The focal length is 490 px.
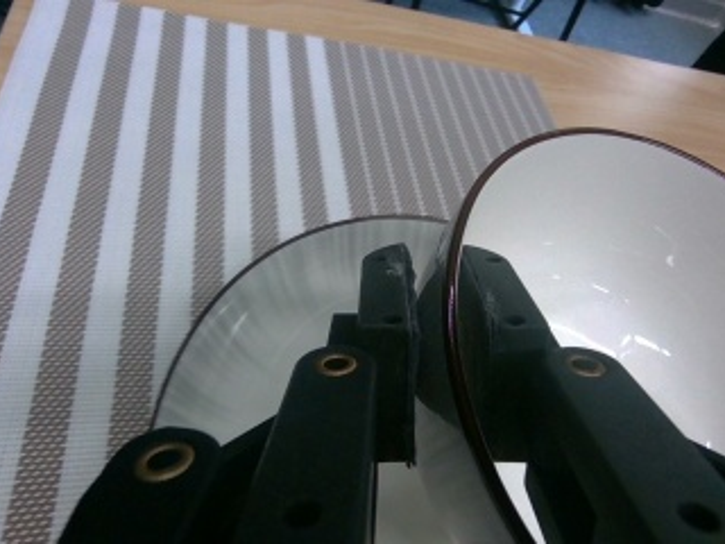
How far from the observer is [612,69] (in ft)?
1.28

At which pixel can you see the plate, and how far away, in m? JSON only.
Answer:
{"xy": [270, 307], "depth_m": 0.172}

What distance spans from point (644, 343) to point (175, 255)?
0.18 m

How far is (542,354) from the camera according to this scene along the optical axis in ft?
0.24

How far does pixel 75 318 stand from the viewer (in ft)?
0.57

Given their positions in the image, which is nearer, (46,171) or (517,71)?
(46,171)

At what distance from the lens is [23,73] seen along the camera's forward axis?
230 millimetres

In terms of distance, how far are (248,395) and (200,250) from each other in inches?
2.73

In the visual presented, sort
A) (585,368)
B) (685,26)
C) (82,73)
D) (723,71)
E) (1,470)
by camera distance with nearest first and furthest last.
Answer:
(585,368) < (1,470) < (82,73) < (723,71) < (685,26)

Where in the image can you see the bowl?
(655, 282)

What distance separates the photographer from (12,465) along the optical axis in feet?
0.48

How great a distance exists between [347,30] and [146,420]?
0.872 ft

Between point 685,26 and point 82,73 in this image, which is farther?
point 685,26

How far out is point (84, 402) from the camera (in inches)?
6.30

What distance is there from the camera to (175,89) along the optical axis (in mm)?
249

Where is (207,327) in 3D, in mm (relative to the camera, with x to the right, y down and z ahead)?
(-47, 17, 152)

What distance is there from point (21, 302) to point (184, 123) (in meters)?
0.11

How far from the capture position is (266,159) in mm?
238

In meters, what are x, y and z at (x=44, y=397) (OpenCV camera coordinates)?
(-0.100, 0.040, 0.158)
